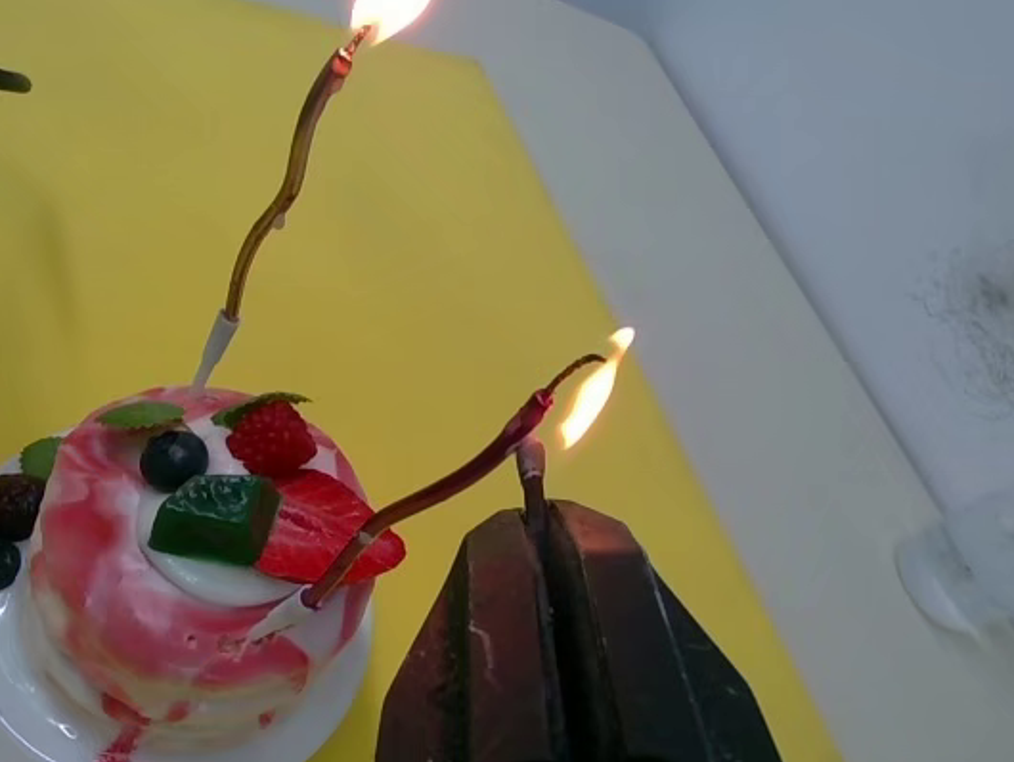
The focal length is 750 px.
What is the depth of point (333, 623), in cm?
18.1
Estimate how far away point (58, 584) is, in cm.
16.0
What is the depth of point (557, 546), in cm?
8.3
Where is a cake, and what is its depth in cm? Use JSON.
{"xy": [188, 510], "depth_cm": 15.7}
